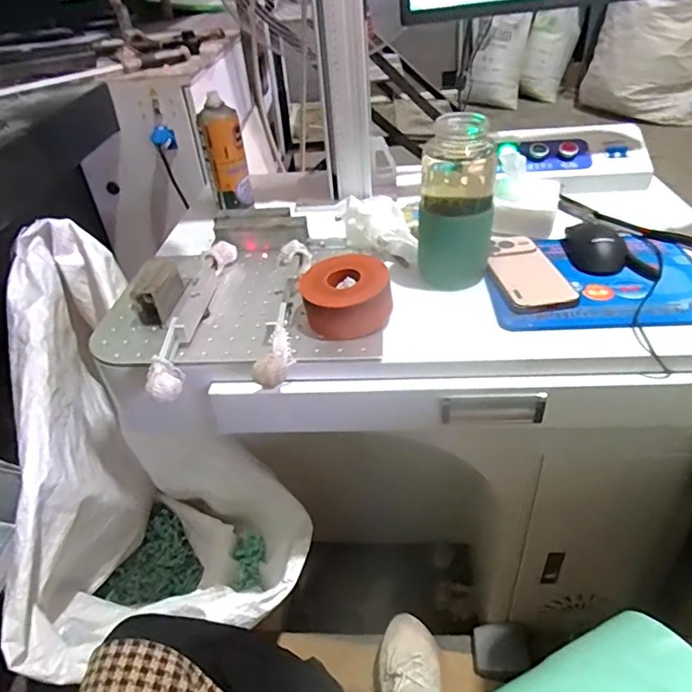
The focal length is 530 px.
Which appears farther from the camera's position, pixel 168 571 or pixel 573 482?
pixel 168 571

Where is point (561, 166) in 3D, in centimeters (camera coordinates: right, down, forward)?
(33.9, -28.1, 84.0)

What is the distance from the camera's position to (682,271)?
2.090 ft

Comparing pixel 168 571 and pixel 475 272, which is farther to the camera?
pixel 168 571

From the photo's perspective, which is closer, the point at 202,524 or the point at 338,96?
the point at 338,96

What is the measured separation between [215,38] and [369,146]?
1143mm

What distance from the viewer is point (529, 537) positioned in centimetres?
72.3

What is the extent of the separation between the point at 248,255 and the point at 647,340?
19.76 inches

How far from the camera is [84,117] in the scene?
3.603 feet

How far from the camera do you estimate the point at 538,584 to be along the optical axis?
774 millimetres

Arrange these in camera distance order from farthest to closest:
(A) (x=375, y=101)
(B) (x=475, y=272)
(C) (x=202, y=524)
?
(A) (x=375, y=101) > (C) (x=202, y=524) > (B) (x=475, y=272)

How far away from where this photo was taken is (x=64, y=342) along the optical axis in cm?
93.2

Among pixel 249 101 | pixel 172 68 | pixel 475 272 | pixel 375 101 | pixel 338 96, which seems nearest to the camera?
pixel 475 272

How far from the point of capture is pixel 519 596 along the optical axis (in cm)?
79.9

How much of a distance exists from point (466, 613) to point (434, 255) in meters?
0.718

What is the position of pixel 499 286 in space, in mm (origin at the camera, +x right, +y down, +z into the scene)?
(183, -70, 634)

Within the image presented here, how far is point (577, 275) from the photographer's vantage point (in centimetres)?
65.1

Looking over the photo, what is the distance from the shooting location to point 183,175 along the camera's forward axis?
1.491 metres

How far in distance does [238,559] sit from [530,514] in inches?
20.36

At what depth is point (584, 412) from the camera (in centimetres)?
55.9

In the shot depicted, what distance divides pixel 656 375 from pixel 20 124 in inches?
46.18

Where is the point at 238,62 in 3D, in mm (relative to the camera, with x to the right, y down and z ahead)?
(-362, -953, 1794)

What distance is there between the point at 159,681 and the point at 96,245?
783 mm
